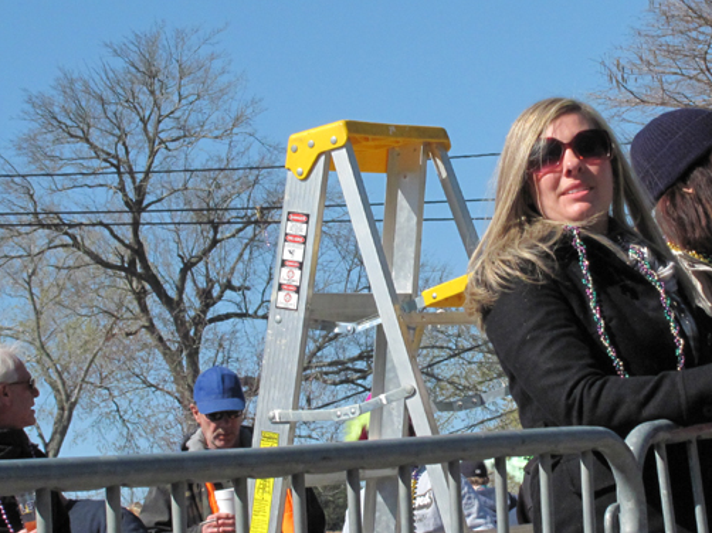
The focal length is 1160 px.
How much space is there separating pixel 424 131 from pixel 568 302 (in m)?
1.99

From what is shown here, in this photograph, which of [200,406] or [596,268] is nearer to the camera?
[596,268]

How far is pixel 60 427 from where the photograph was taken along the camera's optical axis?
27511mm

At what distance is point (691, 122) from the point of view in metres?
2.91

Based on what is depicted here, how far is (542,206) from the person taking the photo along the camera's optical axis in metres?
2.53

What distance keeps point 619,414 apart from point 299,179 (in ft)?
6.63

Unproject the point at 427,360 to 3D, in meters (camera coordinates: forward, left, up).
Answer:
(24.00, -1.49, -1.95)

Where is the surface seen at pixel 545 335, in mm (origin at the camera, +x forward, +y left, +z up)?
(2198, -362, -131)

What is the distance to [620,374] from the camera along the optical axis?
2.24 meters

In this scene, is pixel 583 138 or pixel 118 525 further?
pixel 583 138

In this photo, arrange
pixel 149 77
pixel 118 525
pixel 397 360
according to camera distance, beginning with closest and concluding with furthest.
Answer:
pixel 118 525 < pixel 397 360 < pixel 149 77

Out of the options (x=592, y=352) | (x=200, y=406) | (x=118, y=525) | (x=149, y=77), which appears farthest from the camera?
(x=149, y=77)

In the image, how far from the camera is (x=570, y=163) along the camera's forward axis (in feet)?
8.19

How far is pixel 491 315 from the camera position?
233cm

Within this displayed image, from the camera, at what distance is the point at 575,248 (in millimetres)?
2339

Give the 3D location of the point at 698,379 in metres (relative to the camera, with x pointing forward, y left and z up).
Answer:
(2.13, -0.64, -0.21)

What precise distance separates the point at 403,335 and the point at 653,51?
16.5 metres

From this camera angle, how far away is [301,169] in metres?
3.98

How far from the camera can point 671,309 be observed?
233cm

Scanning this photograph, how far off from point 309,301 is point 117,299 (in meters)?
24.5

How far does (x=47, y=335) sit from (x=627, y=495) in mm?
26329

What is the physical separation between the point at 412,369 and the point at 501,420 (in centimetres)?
1587

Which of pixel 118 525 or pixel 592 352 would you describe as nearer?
pixel 118 525
